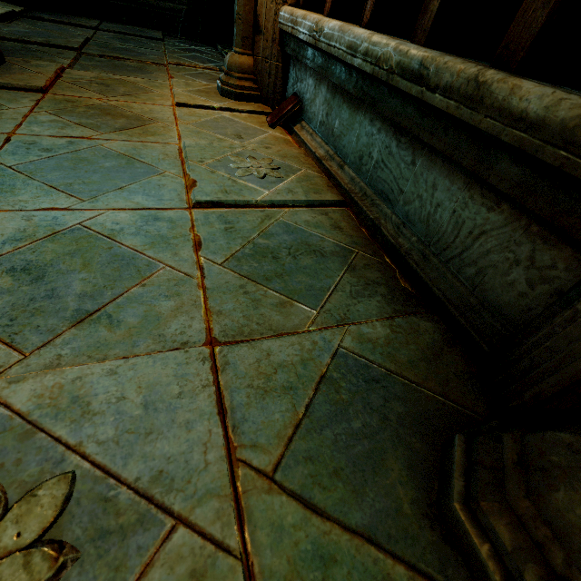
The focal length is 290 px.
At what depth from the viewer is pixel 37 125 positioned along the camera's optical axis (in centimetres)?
198

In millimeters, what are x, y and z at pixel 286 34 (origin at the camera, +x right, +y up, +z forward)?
(-37, 2326, 2635)

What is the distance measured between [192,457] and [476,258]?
4.30ft

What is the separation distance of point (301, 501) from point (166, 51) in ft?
19.3

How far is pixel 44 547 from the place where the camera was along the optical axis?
22.9 inches

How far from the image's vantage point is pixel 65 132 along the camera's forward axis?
1.98 meters

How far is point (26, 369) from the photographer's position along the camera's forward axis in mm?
863

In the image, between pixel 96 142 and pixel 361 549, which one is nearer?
pixel 361 549

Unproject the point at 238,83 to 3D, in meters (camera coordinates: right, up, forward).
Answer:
(-0.55, 2.17, 3.04)

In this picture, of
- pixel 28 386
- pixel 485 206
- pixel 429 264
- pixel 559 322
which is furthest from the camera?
pixel 429 264

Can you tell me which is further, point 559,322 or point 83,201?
point 83,201

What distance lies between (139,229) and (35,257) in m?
0.41

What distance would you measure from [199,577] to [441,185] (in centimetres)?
163

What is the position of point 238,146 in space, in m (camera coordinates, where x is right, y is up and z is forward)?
(-0.40, 1.10, 2.23)

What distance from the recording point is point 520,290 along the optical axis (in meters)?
1.11

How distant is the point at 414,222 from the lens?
5.18 ft

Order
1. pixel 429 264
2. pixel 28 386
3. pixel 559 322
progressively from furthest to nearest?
pixel 429 264 > pixel 559 322 > pixel 28 386

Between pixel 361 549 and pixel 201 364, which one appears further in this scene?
pixel 201 364

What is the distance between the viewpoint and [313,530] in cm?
69

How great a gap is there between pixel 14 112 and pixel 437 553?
329 cm

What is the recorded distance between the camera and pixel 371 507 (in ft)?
2.44

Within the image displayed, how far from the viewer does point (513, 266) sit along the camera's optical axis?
44.4 inches

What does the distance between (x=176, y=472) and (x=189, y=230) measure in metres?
1.09
